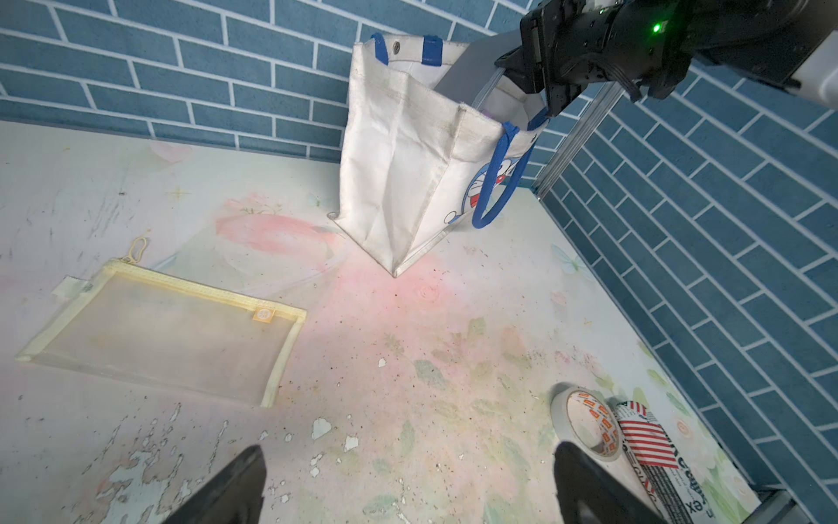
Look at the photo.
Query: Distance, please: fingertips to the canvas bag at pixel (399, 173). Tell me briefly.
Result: I estimate 351 mm.
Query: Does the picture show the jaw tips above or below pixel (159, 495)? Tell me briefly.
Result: The jaw tips appear above pixel (159, 495) in the picture.
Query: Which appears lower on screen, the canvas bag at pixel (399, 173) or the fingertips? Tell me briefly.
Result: In the 2D image, the fingertips appear lower than the canvas bag at pixel (399, 173).
